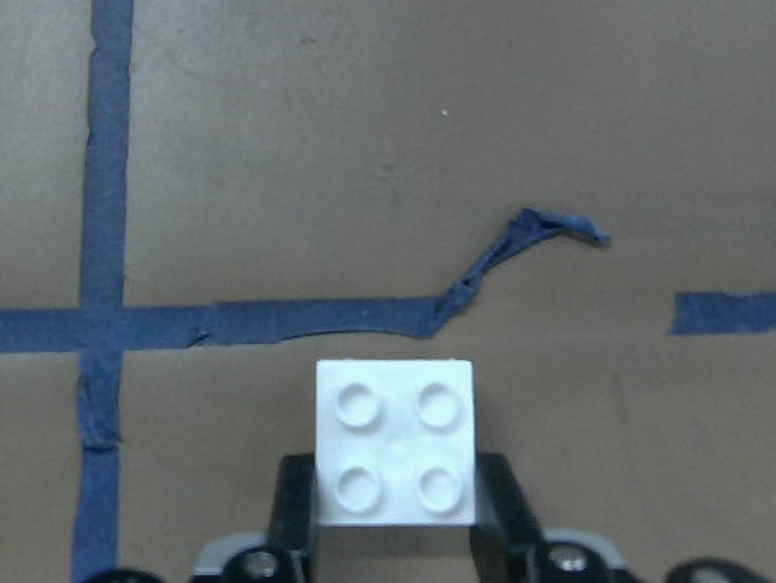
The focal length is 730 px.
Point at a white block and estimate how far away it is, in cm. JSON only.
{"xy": [393, 418], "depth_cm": 14.5}
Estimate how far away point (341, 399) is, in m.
0.145
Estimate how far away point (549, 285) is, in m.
0.174
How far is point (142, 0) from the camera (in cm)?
18.3
